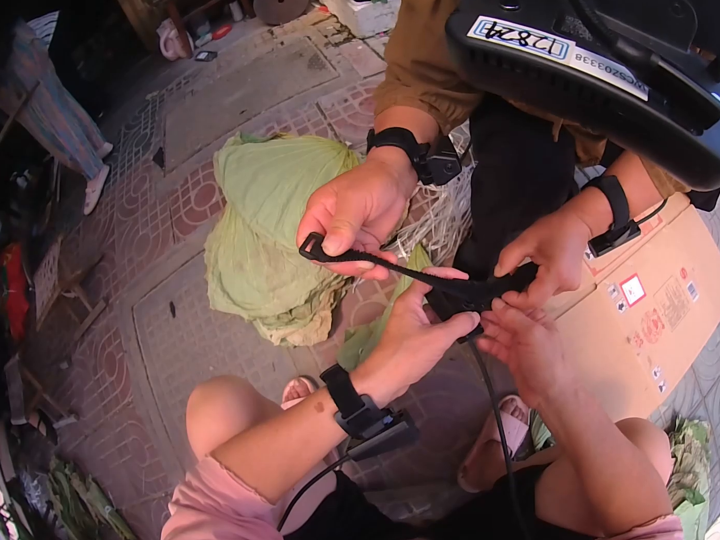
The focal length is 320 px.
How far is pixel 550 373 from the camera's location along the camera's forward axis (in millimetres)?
233

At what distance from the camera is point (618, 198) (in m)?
0.24

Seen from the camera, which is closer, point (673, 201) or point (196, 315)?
point (673, 201)

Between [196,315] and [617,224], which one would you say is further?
[196,315]

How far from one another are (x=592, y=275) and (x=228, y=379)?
0.57 metres

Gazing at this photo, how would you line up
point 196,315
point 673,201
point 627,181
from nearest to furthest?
point 627,181
point 673,201
point 196,315

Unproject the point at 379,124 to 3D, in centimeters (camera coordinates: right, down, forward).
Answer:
(1.8, -17.6, 35.5)

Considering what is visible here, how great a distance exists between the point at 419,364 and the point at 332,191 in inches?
6.40

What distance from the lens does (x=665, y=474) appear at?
0.17 metres

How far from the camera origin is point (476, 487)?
1.787 feet

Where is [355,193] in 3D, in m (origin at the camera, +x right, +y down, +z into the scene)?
(-0.005, -0.063, 0.260)

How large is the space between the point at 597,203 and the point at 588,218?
2.0 cm

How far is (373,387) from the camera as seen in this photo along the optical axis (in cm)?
24.9

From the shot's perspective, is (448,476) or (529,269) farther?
(448,476)

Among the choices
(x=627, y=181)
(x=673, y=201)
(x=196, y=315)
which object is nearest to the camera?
(x=627, y=181)

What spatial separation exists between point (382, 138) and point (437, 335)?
20.3 cm

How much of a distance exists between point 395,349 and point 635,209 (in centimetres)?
29.3

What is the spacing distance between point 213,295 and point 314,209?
2.151ft

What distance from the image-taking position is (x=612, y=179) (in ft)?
0.81

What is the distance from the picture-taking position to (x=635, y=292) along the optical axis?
41.4cm

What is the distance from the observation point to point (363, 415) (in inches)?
9.70

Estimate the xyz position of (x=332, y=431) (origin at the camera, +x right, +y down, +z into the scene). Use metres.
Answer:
(-0.028, 0.135, 0.245)

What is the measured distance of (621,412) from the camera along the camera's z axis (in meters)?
0.35
